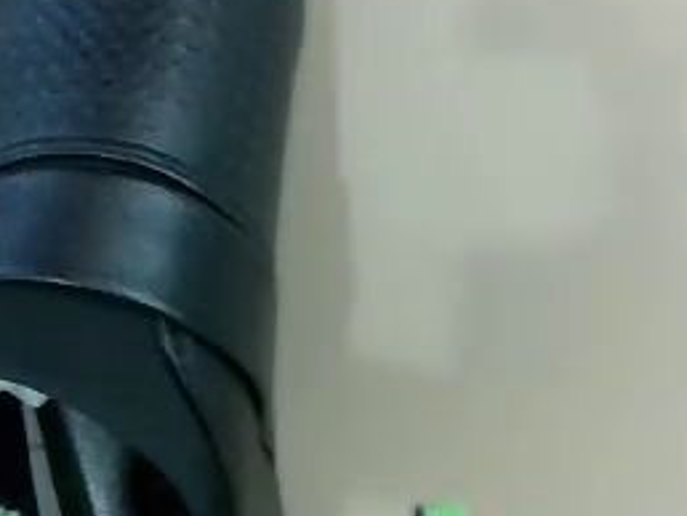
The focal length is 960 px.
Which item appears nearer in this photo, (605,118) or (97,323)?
(97,323)

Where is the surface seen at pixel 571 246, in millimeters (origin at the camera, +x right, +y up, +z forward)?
(56, 3, 232)

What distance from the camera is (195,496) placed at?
156 millimetres

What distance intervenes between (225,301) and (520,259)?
9.2 centimetres

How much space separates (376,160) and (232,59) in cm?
6.2

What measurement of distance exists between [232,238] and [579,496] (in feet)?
0.409

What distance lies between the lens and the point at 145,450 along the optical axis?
15.1cm

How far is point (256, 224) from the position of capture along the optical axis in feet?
0.597

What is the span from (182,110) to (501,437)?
12.2 cm

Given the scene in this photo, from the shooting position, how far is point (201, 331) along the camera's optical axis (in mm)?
162

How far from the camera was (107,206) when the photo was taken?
0.528ft

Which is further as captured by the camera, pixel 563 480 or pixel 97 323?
pixel 563 480

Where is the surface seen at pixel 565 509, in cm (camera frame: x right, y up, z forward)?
(5.9, -6.5, 24.3)

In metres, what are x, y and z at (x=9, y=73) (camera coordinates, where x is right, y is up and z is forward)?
(-0.063, 0.036, 0.173)

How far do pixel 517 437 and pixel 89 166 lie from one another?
13.3 cm

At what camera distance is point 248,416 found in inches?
6.73

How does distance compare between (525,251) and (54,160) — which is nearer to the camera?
(54,160)

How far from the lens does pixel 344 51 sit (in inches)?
9.07

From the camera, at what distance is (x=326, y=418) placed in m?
0.246

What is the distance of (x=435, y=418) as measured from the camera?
0.243 meters
